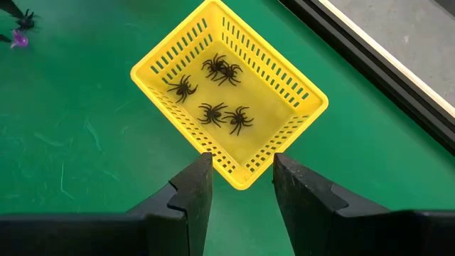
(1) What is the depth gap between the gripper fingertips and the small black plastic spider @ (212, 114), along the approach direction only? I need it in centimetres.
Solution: 15.3
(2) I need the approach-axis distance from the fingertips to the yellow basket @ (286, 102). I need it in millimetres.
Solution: 153
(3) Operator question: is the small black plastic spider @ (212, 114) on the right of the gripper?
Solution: No
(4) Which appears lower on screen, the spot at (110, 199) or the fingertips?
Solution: The spot at (110, 199)
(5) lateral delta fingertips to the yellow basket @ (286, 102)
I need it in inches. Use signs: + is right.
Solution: 2.1
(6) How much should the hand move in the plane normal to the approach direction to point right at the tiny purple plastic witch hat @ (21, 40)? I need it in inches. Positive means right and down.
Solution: (-10.6, -2.2)
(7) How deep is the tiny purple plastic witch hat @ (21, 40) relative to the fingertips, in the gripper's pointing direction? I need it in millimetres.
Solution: 212
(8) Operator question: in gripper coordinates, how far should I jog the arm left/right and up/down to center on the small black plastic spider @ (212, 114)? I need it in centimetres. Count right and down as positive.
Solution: (-2.8, 2.3)
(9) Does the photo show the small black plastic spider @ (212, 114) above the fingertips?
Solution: Yes
